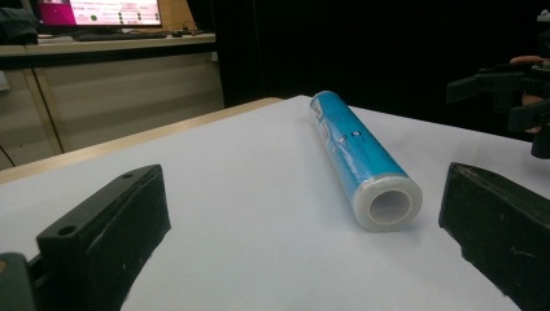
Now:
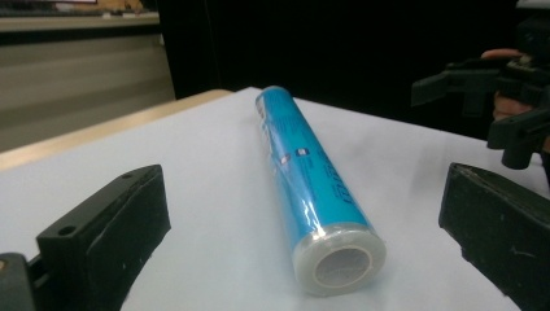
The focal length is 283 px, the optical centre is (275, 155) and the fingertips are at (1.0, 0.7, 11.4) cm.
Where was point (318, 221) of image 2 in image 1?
[370, 172]
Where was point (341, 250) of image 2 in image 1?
[388, 192]
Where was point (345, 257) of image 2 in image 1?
[391, 198]
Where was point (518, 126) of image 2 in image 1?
[533, 111]
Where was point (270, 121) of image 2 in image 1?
[326, 115]
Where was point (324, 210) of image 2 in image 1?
[375, 166]
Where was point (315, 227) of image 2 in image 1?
[368, 176]
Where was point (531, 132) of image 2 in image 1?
[544, 116]
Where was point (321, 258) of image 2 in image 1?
[373, 198]
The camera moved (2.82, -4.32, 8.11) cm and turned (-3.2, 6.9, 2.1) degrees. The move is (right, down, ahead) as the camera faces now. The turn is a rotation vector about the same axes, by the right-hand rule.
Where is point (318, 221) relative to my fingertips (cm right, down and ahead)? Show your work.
Match in image 1: (370, 172)
Lens distortion: small
Corrected for the turn = (370, 172) rotated by (3.2, -6.9, -2.1) degrees = (334, 153)
Disparity in y = 153 - 221 = -68 px
Pixels from centre = 153 - 155 = -2 px
Depth = (focal length * move down - pixels from centre * move ahead) / disparity = (283 * (-4.32) - (-2) * 8.11) / (-68) = (-1222.56 - (-16.22)) / (-68) = -1206.34 / (-68) = 17.7 cm
Right of the camera = (x - centre x) * depth / focal length = (318 - 275) * 17.7 / 283 = 2.7 cm
Down from the camera = (y - centre y) * depth / focal length = (221 - 155) * 17.7 / 283 = 4.1 cm
From the fingertips = (right, down, depth) - fingertips = (2.7, 4.1, 17.7) - (1.0, 0.7, 11.4) = (1.7, 3.4, 6.3) cm
Would closing now pinch that exact spot? no
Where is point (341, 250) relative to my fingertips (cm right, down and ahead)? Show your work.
Match in image 1: (388, 192)
Lens distortion: small
Corrected for the turn = (388, 192) rotated by (3.2, -6.9, -2.1) degrees = (351, 172)
Disparity in y = 172 - 250 = -78 px
Pixels from centre = 172 - 155 = 17 px
Depth = (focal length * move down - pixels from centre * move ahead) / disparity = (283 * (-4.32) - 17 * 8.11) / (-78) = (-1222.56 - 137.87) / (-78) = -1360.43 / (-78) = 17.4 cm
Right of the camera = (x - centre x) * depth / focal length = (341 - 275) * 17.4 / 283 = 4.1 cm
Down from the camera = (y - centre y) * depth / focal length = (250 - 155) * 17.4 / 283 = 5.8 cm
From the fingertips = (right, down, depth) - fingertips = (4.1, 5.8, 17.4) - (1.0, 0.7, 11.4) = (3.1, 5.1, 6.0) cm
Would closing now pinch that exact spot? no
